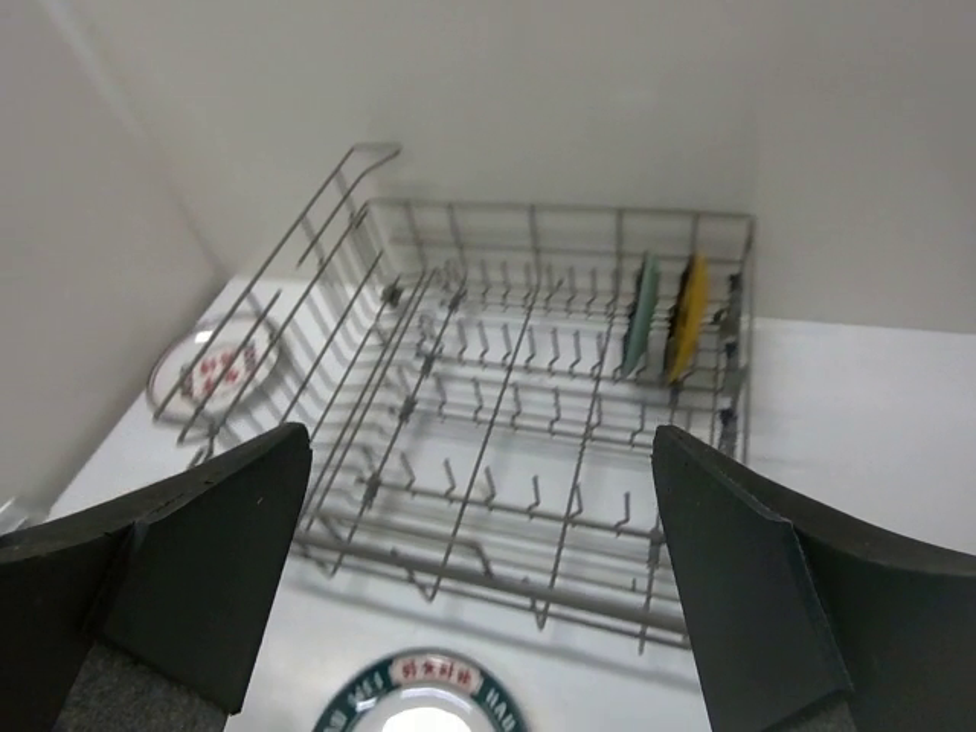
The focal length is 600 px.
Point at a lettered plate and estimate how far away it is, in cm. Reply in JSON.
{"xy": [423, 706], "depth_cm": 53.3}
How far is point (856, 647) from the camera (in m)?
0.063
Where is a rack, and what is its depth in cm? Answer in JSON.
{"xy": [534, 400], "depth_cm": 72.9}
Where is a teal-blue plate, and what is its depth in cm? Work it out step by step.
Pixel: (641, 313)
Endpoints: (630, 372), (654, 257)
Size in the image = √((654 − 630)² + (372 − 257)²) = 117 px
Physical size ≈ 12.4 cm
Distance = focal length × physical size ÷ size in the image = 600 × 12.4 ÷ 117 = 63.6 cm
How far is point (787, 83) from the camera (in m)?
0.558
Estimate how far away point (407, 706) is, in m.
0.535
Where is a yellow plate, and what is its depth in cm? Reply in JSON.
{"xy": [687, 316], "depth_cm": 62.2}
